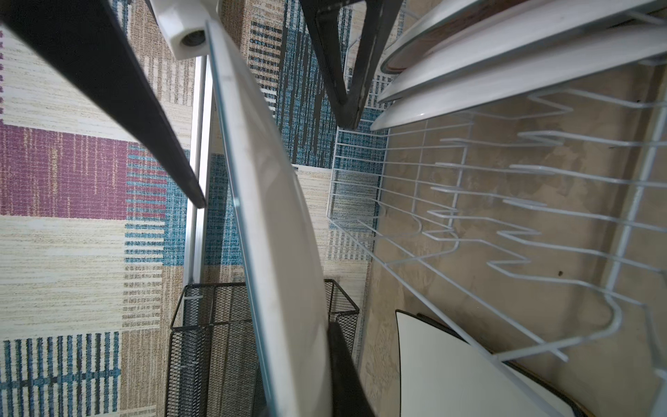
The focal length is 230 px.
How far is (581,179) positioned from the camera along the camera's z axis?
0.679 feet

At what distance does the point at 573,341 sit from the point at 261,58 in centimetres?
57.3

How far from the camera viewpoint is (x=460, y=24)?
0.473 ft

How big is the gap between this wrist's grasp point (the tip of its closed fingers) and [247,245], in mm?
58

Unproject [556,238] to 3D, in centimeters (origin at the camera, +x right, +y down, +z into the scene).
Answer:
(22.3, 3.3, 22.0)

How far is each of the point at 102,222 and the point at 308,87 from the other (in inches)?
17.99

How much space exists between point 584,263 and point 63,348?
2.471 feet

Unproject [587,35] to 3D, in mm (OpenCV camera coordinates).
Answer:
(127, -73, 110)

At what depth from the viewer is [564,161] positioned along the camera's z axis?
0.219m

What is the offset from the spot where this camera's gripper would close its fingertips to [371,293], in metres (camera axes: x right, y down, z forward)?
(0.118, 0.145, 0.437)

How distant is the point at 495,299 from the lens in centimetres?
26.9

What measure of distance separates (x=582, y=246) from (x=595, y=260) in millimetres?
12

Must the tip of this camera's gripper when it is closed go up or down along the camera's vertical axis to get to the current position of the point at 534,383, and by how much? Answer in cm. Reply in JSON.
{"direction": "down", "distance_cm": 8.9}

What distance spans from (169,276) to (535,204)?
58.1 centimetres

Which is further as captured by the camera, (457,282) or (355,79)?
(457,282)

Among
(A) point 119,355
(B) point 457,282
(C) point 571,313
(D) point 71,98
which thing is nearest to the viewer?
(C) point 571,313

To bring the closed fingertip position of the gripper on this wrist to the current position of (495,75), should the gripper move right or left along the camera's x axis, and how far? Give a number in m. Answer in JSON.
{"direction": "right", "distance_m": 0.096}

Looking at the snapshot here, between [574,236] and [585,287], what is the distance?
4.0 cm

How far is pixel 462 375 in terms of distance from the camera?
0.847 feet

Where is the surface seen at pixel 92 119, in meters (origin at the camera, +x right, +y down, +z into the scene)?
(-0.385, -0.130, 0.394)

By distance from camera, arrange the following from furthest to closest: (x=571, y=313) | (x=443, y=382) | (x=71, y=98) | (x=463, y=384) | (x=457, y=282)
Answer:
1. (x=71, y=98)
2. (x=457, y=282)
3. (x=463, y=384)
4. (x=571, y=313)
5. (x=443, y=382)

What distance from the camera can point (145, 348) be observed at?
463 millimetres

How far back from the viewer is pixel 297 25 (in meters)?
0.478

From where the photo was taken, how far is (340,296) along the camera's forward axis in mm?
506

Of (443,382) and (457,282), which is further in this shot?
(457,282)

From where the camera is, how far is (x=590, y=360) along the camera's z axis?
7.59 inches

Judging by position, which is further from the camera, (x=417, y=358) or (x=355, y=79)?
(x=355, y=79)
